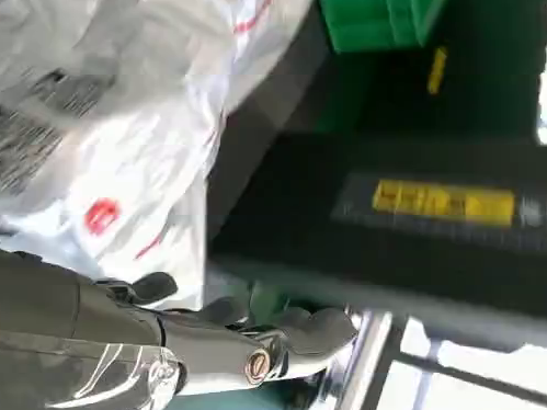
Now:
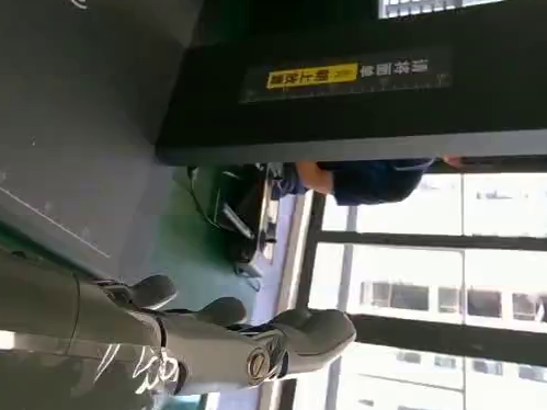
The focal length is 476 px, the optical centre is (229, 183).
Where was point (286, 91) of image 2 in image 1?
[399, 217]
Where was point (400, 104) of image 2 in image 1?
out of view
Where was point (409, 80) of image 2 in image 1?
out of view
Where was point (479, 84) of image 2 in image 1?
out of view
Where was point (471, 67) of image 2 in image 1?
out of view
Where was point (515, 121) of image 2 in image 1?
out of view
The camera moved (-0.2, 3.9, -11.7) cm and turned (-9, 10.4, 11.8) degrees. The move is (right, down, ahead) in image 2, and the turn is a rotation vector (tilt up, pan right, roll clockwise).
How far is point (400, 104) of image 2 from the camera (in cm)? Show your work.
In image 1: out of view, so can't triangulate
Depth ~ 39.2 cm
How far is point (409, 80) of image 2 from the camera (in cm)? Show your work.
In image 1: out of view, so can't triangulate
Depth ~ 39.9 cm
